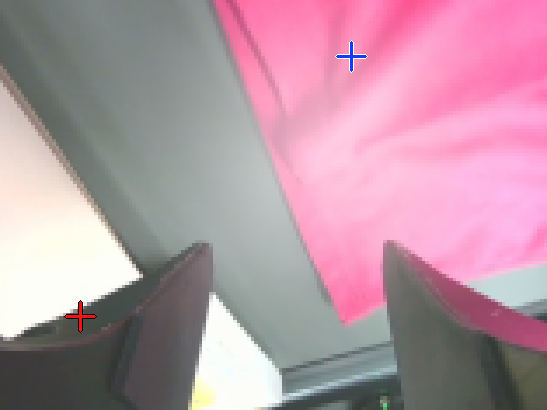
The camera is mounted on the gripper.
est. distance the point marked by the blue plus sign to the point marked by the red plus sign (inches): 5.3
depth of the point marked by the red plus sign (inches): 3.4
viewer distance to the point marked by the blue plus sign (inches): 6.6
